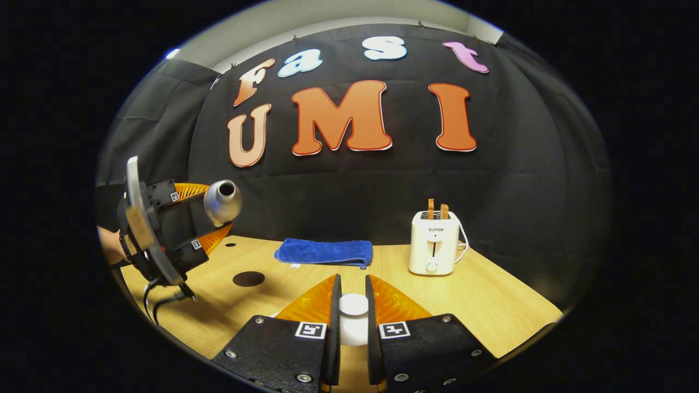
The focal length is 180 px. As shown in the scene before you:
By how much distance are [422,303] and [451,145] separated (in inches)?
20.59

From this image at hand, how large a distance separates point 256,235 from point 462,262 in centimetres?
84.0

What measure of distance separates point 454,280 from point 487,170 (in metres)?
0.43

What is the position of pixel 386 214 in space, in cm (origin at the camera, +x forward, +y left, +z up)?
(59.7, -12.3, -5.3)

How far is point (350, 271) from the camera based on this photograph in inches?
18.16

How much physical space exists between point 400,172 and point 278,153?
455 mm

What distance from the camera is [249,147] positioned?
628 mm

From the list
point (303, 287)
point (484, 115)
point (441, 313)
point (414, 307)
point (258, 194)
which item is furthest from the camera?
point (258, 194)

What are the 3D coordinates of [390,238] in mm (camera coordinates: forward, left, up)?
(617, -146, -157)

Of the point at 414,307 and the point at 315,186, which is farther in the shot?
the point at 315,186

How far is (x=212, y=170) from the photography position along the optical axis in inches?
27.62

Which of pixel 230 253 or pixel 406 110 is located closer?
pixel 406 110

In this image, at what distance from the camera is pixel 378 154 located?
0.55 meters

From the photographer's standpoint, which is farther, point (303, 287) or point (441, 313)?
point (303, 287)

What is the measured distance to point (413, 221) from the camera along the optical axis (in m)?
0.42

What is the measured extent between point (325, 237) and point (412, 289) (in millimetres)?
411

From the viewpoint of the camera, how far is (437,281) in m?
0.35

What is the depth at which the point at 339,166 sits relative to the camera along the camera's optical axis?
0.58m

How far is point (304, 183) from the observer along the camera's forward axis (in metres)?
0.62

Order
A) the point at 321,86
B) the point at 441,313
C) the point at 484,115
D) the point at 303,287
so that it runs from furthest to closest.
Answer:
the point at 321,86
the point at 484,115
the point at 303,287
the point at 441,313

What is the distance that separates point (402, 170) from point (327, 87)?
1.490ft

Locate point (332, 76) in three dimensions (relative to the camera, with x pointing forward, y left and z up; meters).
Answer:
(0.508, 0.074, 0.552)

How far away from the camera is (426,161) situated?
0.52m
